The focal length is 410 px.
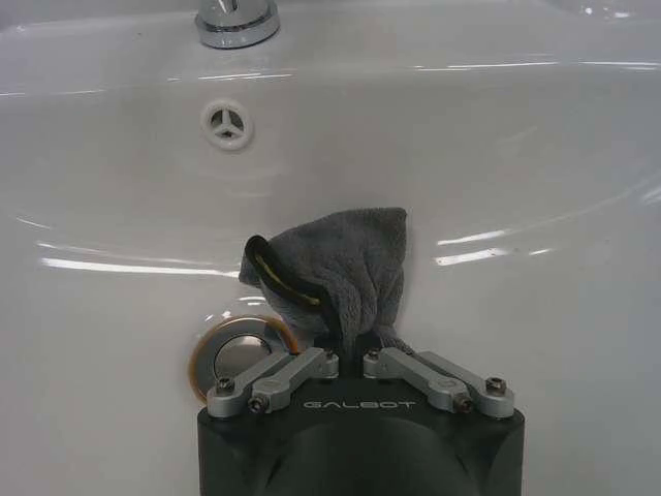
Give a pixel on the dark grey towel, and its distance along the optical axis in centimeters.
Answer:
(341, 264), 19.4 centimeters

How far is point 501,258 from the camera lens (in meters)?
0.223

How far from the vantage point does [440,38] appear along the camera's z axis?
0.700 ft

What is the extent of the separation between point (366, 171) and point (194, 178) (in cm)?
10.2

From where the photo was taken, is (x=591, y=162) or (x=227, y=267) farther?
(x=227, y=267)

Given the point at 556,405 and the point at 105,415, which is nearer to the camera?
the point at 556,405

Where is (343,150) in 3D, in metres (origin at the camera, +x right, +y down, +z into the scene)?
(0.010, -0.056, 0.222)

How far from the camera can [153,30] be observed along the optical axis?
0.247 metres

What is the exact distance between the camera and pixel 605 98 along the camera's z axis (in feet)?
0.610

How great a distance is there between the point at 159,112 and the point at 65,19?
125 mm

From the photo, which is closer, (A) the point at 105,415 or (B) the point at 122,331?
(A) the point at 105,415

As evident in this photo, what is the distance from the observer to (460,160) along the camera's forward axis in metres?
0.218

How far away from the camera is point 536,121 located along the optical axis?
20.0 centimetres

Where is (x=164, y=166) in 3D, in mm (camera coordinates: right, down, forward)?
(-96, -50, 235)

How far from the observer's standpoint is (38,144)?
231mm

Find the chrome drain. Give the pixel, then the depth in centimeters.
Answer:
[239, 352], 24.0 centimeters

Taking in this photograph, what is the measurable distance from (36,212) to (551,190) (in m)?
0.308

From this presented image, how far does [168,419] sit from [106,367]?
0.053 m

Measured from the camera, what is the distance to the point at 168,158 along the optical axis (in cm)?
23.2
